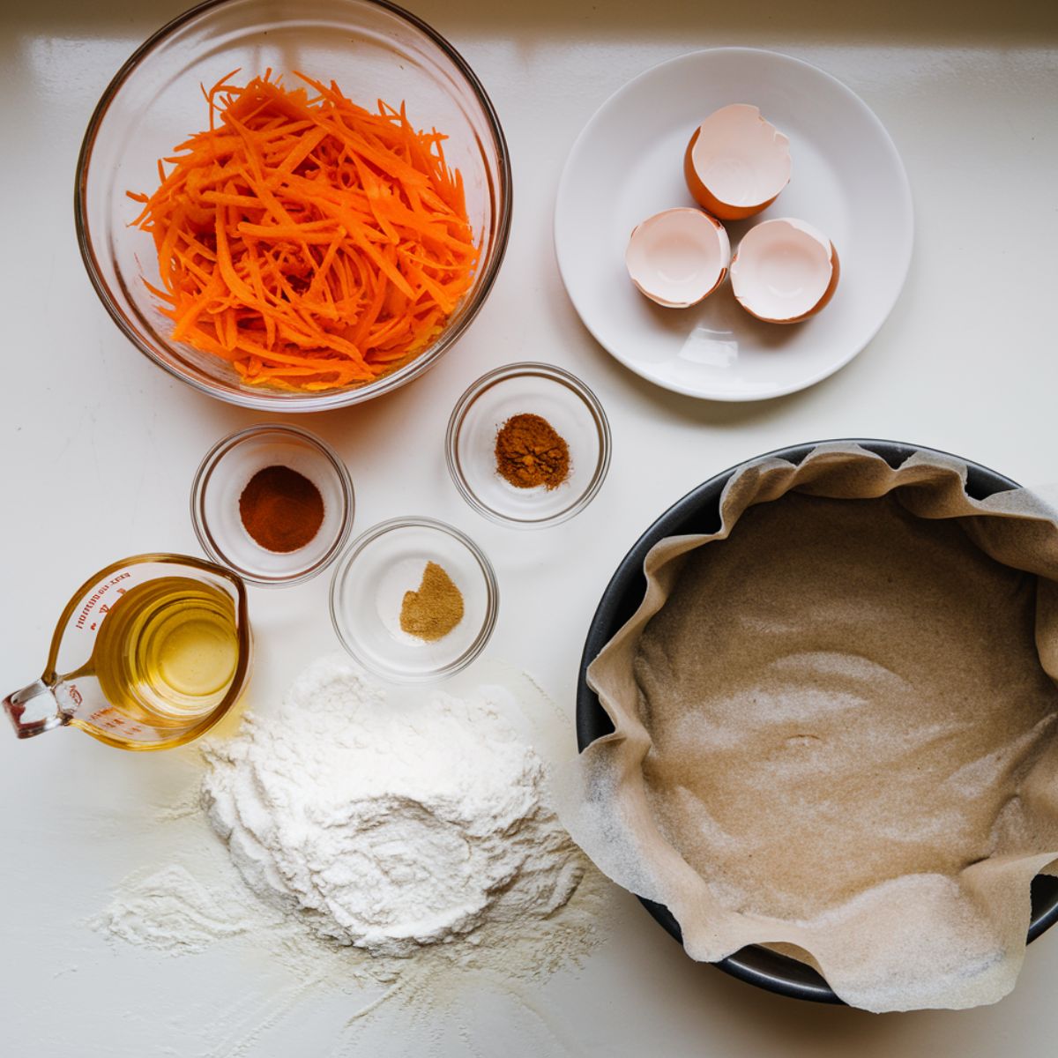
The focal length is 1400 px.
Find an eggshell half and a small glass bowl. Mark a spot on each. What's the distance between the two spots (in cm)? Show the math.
Eggshell half: at (736, 162), depth ≈ 64.0 cm
Small glass bowl: at (387, 587), depth ≈ 67.3 cm
Gap across the image ≈ 25.5 cm
Depth gap = 67.3 − 64.0 = 3.3 cm
Distance = √(gap across the image² + depth gap²) = √(25.5² + 3.3²) = 25.7 cm
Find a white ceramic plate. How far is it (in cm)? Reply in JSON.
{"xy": [815, 194], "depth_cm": 65.4}
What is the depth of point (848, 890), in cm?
60.6
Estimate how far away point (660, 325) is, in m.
0.652
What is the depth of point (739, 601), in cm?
61.6
